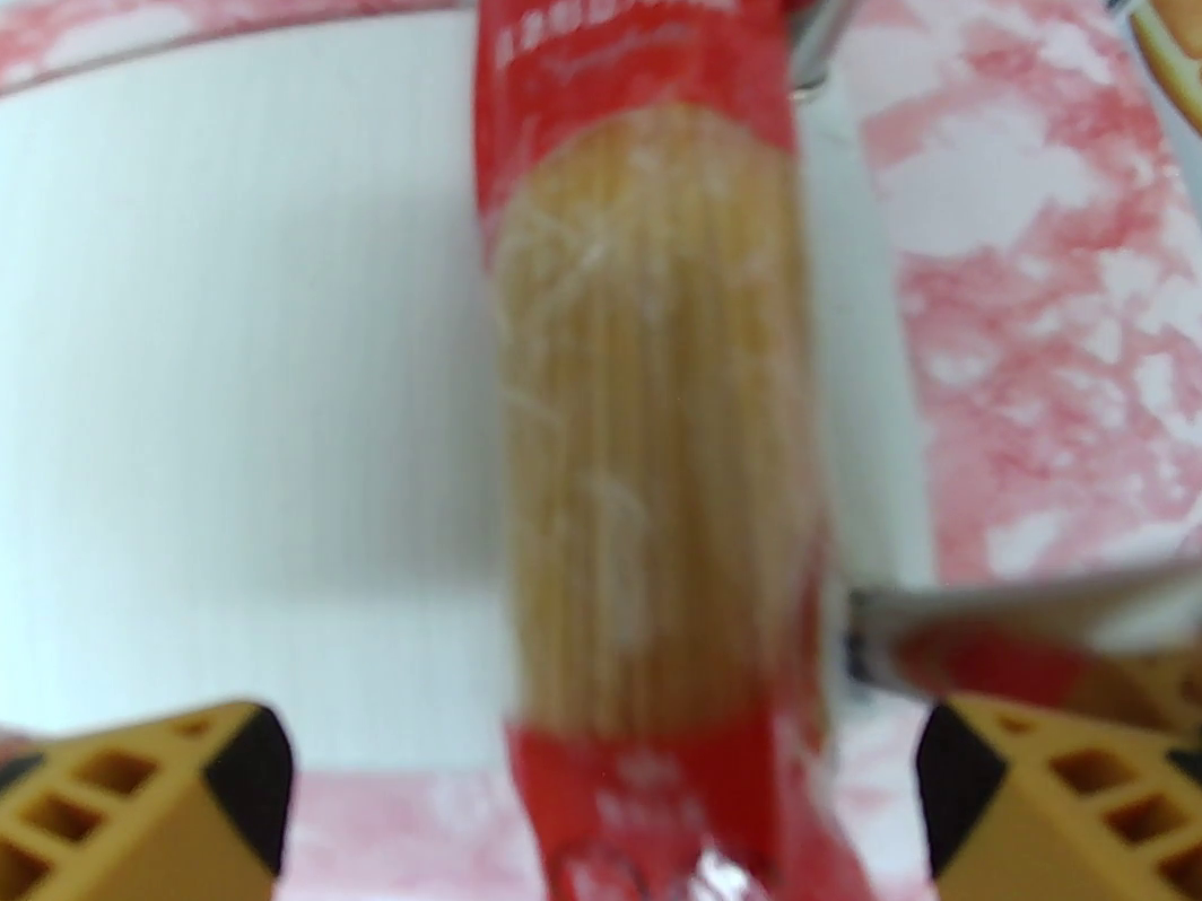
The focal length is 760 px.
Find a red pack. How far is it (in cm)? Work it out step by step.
Position in the image: (633, 103)
Edge pixels: (507, 448), (812, 413)
Apparent span = √((812 − 507)² + (448 − 413)²) = 307 px
Real span ≈ 5.6 cm
Distance from the camera = focal length × real span ÷ apparent span = 760 × 5.6 ÷ 307 = 13.9 cm
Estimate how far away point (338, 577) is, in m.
0.156
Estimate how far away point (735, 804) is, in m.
0.105
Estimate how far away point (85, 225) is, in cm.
16.8
